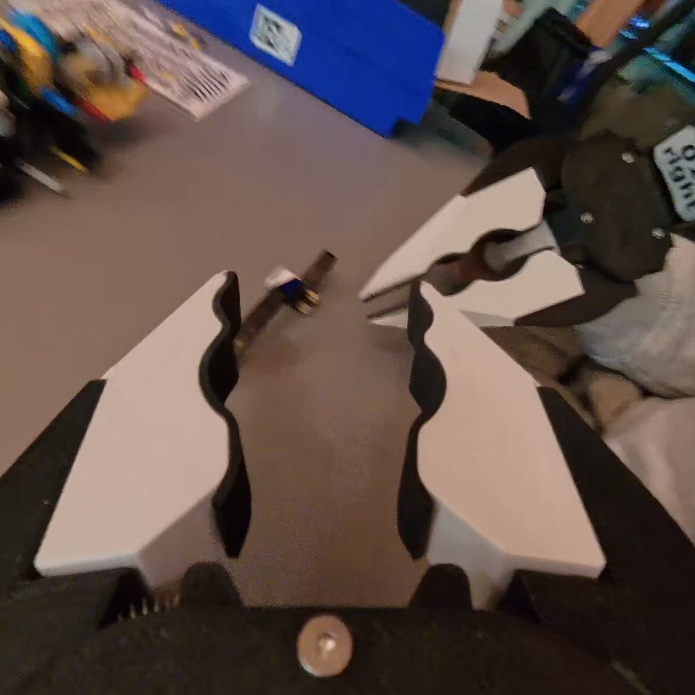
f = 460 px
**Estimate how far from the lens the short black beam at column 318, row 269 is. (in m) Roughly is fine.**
0.25

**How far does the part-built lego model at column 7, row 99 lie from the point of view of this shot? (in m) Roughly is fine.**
0.19

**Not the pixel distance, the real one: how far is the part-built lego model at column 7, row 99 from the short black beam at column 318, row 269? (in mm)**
157

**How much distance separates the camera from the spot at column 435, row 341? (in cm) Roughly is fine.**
11

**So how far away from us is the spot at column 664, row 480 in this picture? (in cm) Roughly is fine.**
25

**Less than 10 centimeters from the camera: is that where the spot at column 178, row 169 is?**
No

